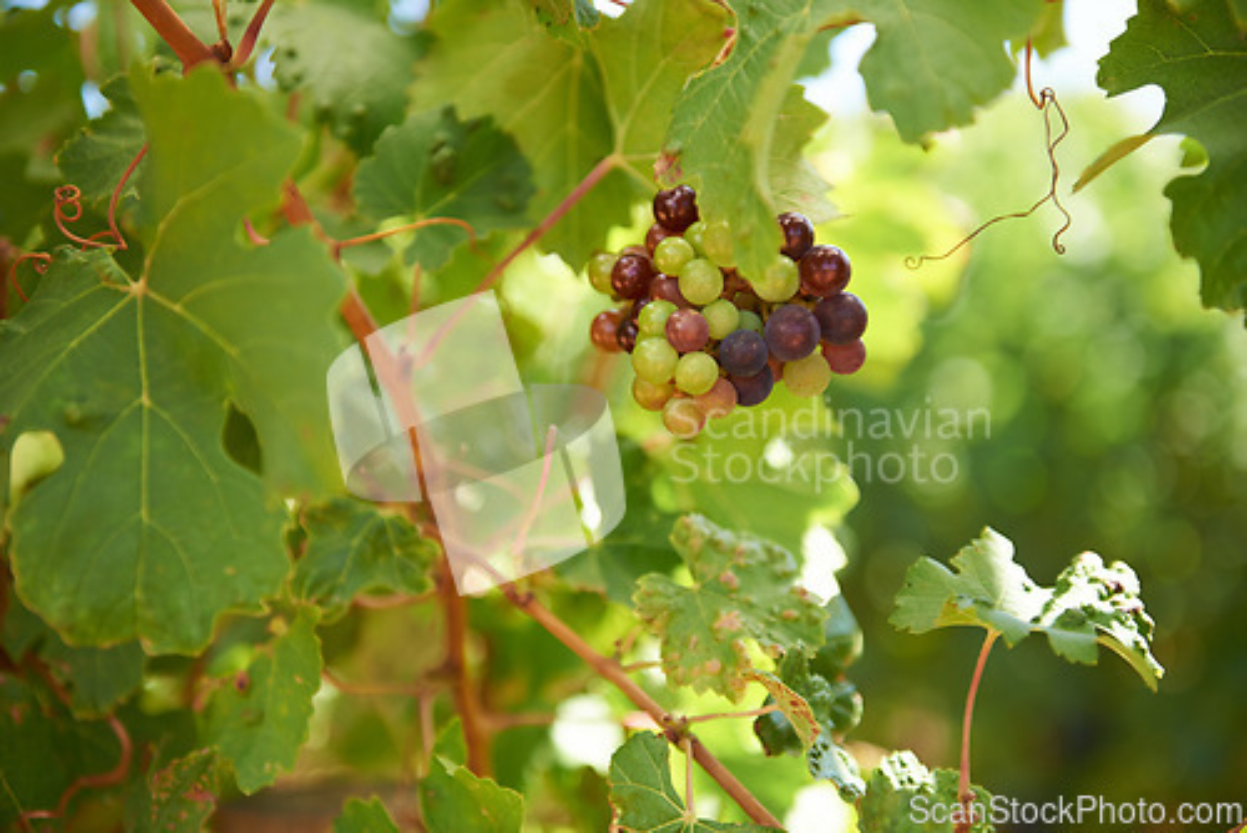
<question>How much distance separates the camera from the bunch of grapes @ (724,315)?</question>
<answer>Somewhere near 0.525 meters.</answer>
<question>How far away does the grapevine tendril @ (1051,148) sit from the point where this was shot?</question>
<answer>The camera is 0.506 meters from the grapevine tendril @ (1051,148).</answer>
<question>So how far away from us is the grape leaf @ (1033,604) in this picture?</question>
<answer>0.540 meters.</answer>
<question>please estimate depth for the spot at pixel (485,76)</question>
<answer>The spot at pixel (485,76) sits about 0.628 meters away.</answer>
